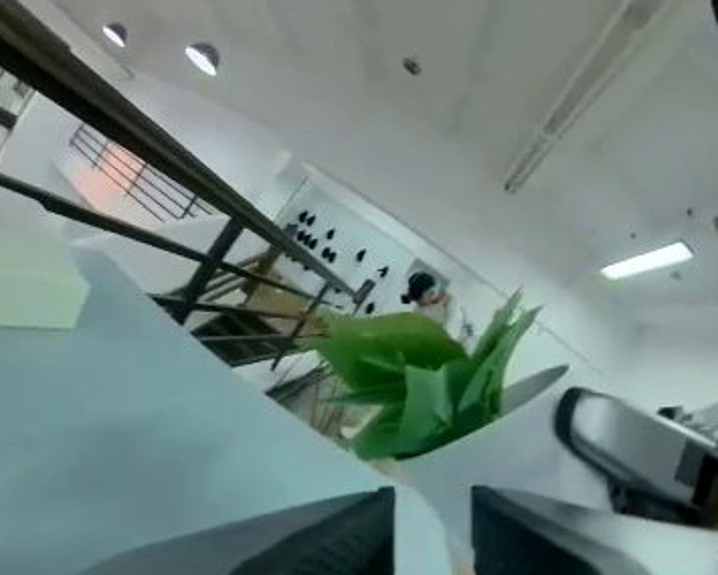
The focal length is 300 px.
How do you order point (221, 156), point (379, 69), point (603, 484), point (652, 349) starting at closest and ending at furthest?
point (603, 484)
point (652, 349)
point (379, 69)
point (221, 156)

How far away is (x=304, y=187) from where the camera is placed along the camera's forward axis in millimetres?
6014

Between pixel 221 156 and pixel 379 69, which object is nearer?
pixel 379 69

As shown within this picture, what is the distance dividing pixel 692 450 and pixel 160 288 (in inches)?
137.13

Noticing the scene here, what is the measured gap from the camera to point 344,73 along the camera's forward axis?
13.892 feet

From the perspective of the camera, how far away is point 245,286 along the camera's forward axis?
4172 millimetres

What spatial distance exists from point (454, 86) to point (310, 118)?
2057mm

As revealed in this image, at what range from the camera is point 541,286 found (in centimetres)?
353.0

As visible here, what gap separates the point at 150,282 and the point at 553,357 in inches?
182.43

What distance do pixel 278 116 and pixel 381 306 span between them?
349.7 cm

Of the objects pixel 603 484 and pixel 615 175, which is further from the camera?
pixel 615 175

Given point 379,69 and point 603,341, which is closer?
point 603,341

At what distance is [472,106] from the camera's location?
10.619ft

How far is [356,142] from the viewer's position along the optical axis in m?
4.139

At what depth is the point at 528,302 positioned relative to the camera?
353.4cm

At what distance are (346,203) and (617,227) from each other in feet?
14.786

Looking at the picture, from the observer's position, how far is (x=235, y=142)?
4590mm

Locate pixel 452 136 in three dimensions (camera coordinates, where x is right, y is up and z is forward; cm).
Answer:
(118.9, 211.3, 394.1)

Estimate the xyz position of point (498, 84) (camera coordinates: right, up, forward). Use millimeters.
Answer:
(1305, 2152, 2698)

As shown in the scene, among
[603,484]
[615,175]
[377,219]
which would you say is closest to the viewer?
[603,484]

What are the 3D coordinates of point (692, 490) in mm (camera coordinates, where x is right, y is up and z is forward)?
(137, -82, 61)

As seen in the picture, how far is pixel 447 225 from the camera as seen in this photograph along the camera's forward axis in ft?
12.555

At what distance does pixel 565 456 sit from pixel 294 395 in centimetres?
251.2
